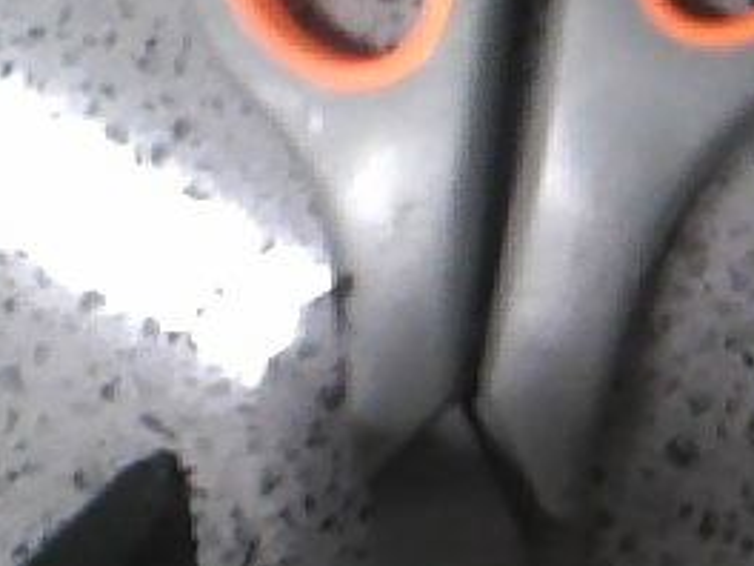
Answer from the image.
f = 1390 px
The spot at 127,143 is 0.0 cm above the floor.
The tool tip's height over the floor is 2.4 cm.
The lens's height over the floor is 14.0 cm.
